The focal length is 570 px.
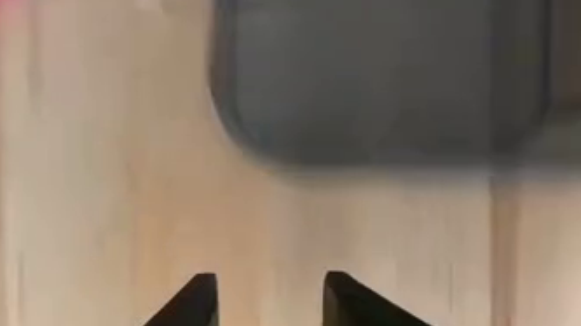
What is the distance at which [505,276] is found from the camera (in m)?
0.22

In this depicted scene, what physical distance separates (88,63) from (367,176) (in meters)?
0.11

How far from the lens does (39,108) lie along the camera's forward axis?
0.637ft

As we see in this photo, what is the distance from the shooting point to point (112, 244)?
0.642 ft

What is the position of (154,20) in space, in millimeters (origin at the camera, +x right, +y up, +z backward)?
(-49, 51, -203)

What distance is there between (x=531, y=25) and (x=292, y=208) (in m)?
0.11

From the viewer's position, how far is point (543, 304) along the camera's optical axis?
0.22 m

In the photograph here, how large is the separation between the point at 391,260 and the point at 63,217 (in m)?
0.12

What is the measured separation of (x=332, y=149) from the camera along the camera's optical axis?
211 mm

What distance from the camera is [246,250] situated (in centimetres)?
20.4

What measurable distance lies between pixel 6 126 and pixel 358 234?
0.13 m

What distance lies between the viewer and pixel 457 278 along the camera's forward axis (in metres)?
0.22

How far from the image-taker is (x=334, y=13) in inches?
8.44

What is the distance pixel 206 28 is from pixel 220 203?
63mm

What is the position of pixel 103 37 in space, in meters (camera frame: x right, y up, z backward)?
(-0.067, 0.045, -0.200)

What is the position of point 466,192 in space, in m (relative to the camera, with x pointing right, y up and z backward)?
(0.065, -0.012, -0.219)

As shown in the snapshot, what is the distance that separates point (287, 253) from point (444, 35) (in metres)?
0.10

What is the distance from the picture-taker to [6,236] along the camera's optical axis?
0.19m
